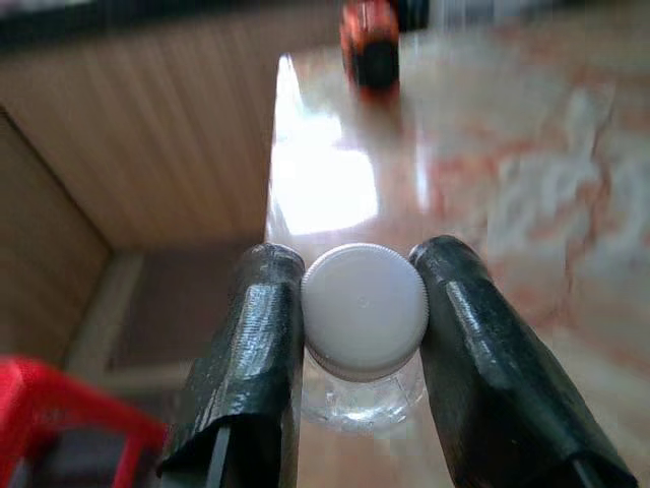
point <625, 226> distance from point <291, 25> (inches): 31.6
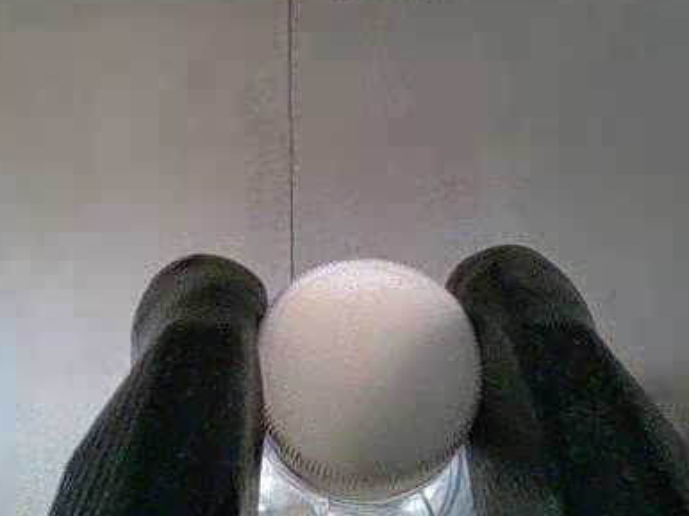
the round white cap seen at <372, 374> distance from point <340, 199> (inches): 22.3
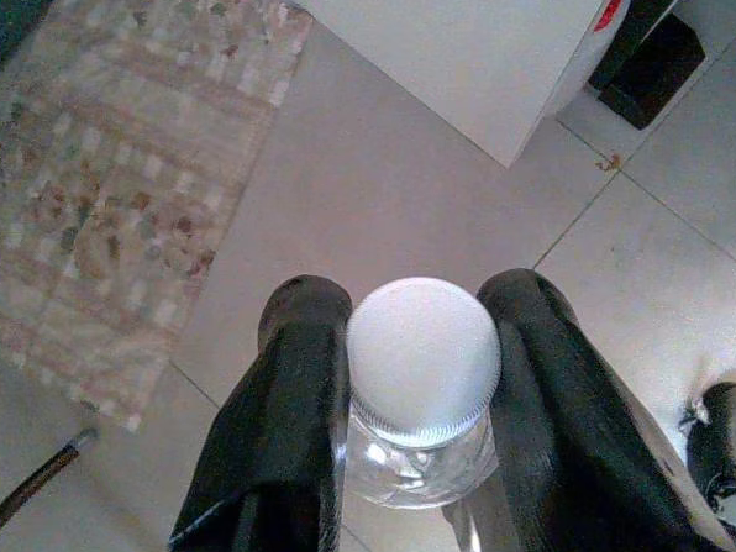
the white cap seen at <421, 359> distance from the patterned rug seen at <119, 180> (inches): 28.7
